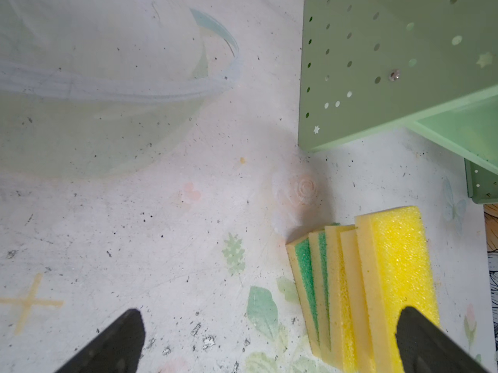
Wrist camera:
If the column index for the faint yellow cross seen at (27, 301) were accidentally copied from the plain yellow sponge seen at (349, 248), would it be too small or too large, with columns numbered left to right?
1: too small 2: too large
2
Suppose a tracker confused the two and placed the plain yellow sponge at the faint yellow cross's location. In the image, is its error toward the right or left?
1: left 2: right
1
